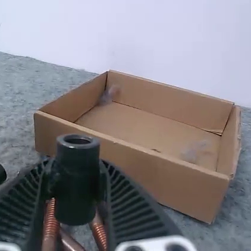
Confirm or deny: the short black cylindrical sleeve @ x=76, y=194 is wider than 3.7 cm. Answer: no
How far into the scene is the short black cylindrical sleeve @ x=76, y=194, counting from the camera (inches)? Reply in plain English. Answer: The short black cylindrical sleeve @ x=76, y=194 lies at roughly 4.4 in from the camera.
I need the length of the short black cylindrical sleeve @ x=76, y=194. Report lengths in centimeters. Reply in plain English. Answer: The maximum extent of the short black cylindrical sleeve @ x=76, y=194 is roughly 3.8 cm.
